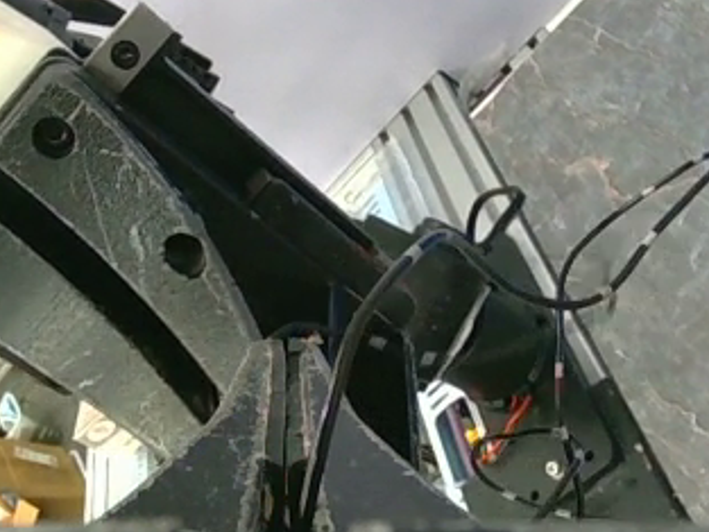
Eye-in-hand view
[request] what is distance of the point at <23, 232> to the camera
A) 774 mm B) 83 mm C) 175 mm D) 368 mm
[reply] C
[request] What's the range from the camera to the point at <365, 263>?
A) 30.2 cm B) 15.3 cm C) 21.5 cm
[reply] C
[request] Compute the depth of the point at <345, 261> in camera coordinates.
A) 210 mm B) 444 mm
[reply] A
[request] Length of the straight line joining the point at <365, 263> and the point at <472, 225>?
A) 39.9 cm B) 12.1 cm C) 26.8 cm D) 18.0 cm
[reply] A
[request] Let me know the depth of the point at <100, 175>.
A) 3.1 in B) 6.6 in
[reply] B
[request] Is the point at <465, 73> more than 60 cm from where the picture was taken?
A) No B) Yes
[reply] B
